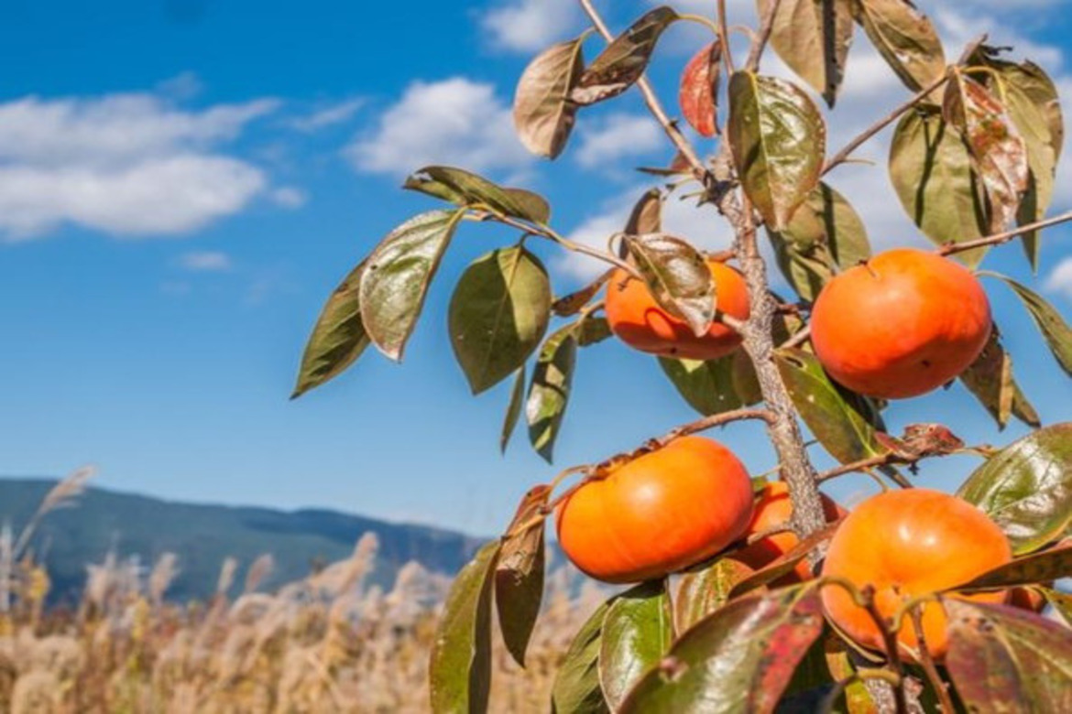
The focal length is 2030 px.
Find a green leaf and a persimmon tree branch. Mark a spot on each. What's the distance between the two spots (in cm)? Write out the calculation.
Green leaf: pixel (521, 573), depth ≈ 81.1 cm
Persimmon tree branch: pixel (559, 239), depth ≈ 85.7 cm
Gap across the image ≈ 13.7 cm
Depth gap = 85.7 - 81.1 = 4.6 cm
Total distance = sqrt(gap across the image^2 + depth gap^2) = sqrt(13.7^2 + 4.6^2) = 14.5 cm
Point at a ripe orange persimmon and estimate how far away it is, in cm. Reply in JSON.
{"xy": [656, 512], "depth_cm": 75.9}
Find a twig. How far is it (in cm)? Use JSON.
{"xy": [900, 109], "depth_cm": 87.2}
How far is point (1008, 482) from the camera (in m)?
0.77
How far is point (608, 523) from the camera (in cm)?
76.9
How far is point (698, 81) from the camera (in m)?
0.94
